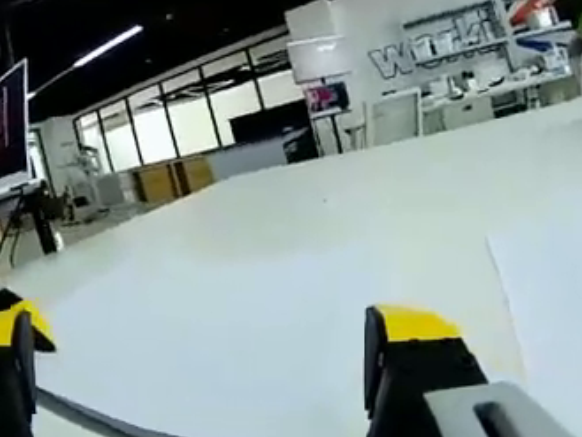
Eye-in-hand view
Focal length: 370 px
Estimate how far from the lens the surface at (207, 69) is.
5230 millimeters.
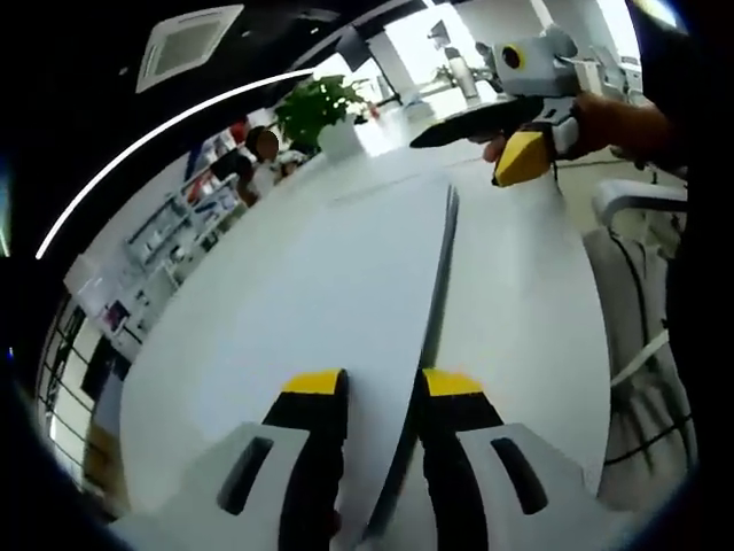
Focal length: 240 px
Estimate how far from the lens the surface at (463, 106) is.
652 millimeters.
